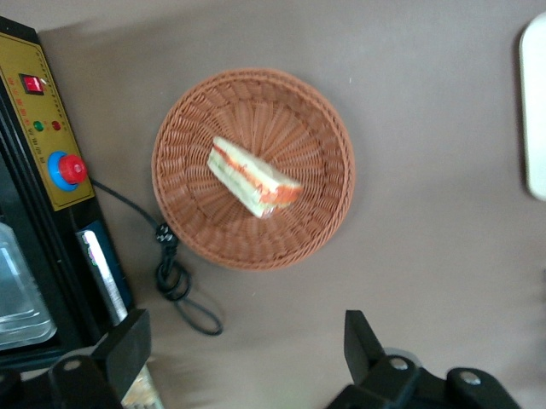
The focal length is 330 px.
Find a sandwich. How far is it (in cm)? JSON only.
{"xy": [253, 179], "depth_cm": 43.0}
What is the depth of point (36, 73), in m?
0.46
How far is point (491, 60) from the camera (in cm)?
47.7
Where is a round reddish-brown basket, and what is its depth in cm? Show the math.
Location: (333, 214)
Opposite edges: (152, 169), (354, 169)
Size in pixels = 354 - 152 = 202 px
True size ~ 29.4 cm
Distance from the camera = focal length * true size / size in pixels = 330 * 29.4 / 202 = 48.0 cm
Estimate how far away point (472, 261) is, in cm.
55.8
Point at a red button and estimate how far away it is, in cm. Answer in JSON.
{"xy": [73, 169], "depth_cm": 49.0}
